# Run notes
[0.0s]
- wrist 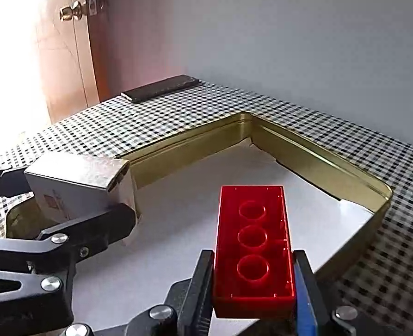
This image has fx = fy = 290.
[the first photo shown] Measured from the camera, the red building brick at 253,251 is 109 millimetres away.
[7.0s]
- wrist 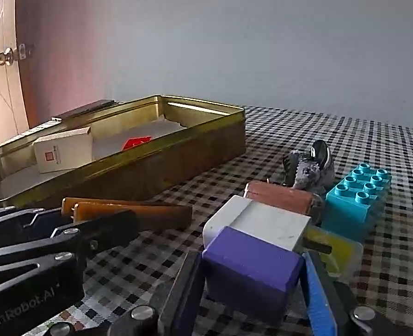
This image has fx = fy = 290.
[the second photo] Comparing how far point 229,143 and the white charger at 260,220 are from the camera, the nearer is the white charger at 260,220.
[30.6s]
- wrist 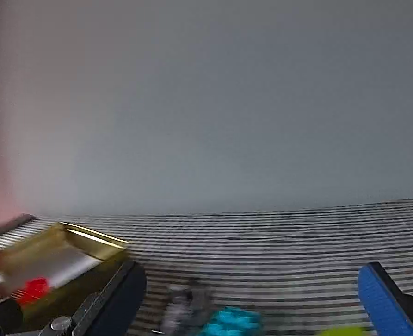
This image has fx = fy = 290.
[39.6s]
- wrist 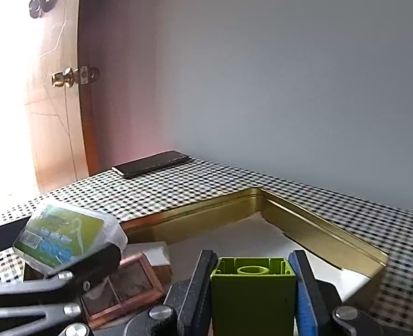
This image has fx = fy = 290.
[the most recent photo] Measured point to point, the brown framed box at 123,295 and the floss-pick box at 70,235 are 77 millimetres apart.
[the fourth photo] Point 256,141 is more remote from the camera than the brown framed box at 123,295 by 344 millimetres.
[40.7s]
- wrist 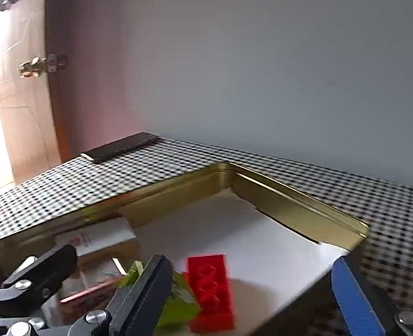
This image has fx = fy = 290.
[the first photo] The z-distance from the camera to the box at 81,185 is 140 millimetres.
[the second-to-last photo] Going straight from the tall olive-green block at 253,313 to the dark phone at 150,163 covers 512 millimetres.
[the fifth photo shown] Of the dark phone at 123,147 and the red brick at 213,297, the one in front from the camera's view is the red brick.
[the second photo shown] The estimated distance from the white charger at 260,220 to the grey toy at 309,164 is 116 millimetres.
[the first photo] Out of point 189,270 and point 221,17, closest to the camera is point 189,270.
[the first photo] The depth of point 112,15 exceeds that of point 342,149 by 466 millimetres.
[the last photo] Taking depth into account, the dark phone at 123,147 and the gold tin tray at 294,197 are 392 millimetres apart.
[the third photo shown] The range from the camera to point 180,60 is 497 millimetres.
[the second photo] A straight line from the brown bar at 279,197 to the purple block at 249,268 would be 63 millimetres long.
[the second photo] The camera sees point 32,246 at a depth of 98 millimetres.
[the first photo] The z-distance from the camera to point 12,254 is 89 millimetres.
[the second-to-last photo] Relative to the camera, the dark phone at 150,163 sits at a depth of 584 millimetres.
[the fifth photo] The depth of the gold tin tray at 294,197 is 261 millimetres.
